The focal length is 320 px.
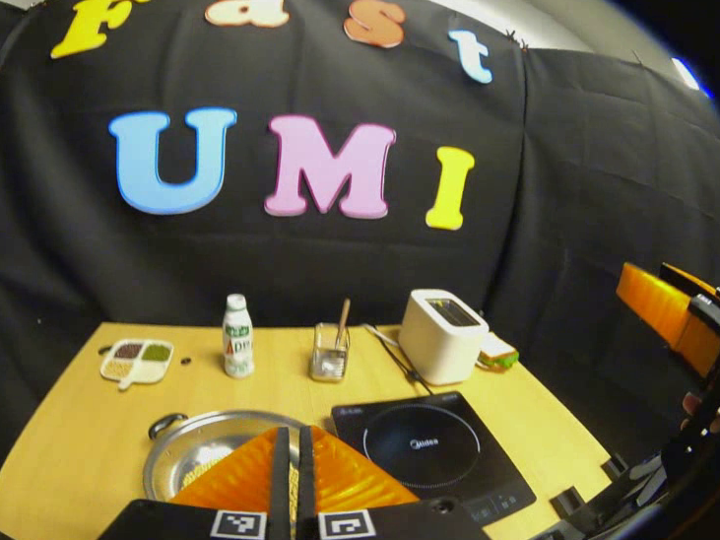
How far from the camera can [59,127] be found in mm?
458

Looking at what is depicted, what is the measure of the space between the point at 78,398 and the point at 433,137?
1.218m

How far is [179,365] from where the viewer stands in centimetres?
60.2

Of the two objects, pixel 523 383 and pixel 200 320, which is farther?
pixel 200 320

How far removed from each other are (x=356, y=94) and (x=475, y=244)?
2.282 ft

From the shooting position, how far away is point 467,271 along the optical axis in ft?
3.700

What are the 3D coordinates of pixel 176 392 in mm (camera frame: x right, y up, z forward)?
(-360, -287, 515)

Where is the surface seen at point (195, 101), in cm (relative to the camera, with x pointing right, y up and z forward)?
(-38.4, 49.9, 61.5)

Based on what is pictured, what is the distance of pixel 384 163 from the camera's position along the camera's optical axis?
2.878 ft

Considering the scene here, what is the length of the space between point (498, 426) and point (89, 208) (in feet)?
3.672

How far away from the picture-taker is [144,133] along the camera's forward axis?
1.914 ft

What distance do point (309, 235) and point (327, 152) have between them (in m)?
0.270

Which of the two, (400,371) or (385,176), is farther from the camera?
(385,176)

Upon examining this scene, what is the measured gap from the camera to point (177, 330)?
28.99 inches

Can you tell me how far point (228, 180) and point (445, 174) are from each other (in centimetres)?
66.4

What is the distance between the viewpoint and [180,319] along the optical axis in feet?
2.579

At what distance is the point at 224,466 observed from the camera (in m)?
0.094

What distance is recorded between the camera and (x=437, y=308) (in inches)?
29.60

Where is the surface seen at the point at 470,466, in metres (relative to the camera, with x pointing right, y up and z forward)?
(0.195, -0.334, 0.381)

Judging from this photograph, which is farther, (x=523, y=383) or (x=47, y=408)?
(x=523, y=383)

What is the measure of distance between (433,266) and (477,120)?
1.982 ft

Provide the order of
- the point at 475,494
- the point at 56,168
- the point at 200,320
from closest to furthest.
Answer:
the point at 475,494
the point at 56,168
the point at 200,320

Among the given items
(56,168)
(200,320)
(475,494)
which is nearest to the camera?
(475,494)
